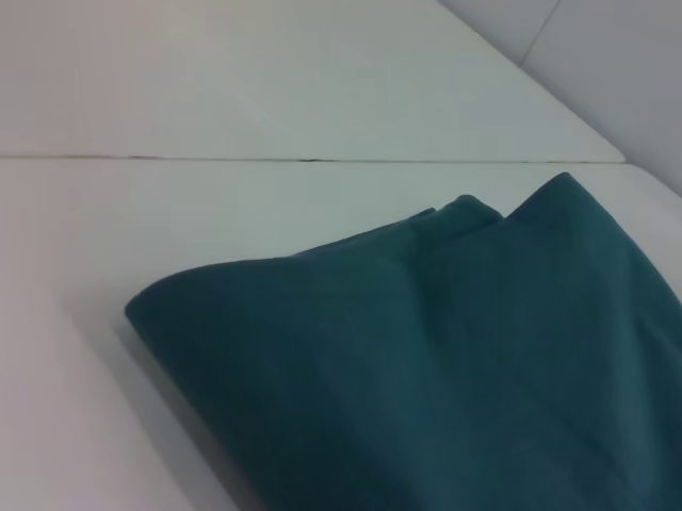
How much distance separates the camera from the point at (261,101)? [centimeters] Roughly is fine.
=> 43cm.
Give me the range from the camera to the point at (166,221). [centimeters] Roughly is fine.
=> 29cm.
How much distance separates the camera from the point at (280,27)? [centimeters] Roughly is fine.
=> 55cm.
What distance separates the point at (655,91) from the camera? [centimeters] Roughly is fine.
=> 70cm.
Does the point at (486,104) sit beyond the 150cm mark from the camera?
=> No.
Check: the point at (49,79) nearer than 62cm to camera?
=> Yes.
